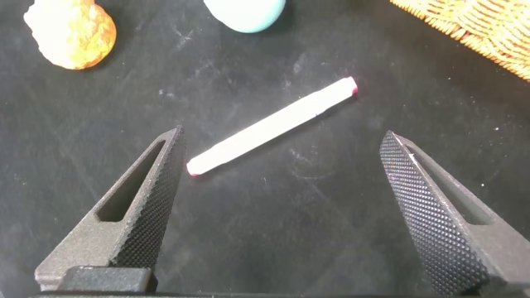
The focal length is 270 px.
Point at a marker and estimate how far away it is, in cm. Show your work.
Position in the image: (310, 106)
Endpoints: (188, 169), (354, 83)
Apparent span = √((354 - 188)² + (169 - 83)²) = 187 px
Actual span ≈ 15.4 cm
Depth = focal length × actual span / apparent span = 270 × 15.4 / 187 = 22.2 cm
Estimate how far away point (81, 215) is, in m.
0.270
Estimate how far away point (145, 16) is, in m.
0.293
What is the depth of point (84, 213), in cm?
27.0
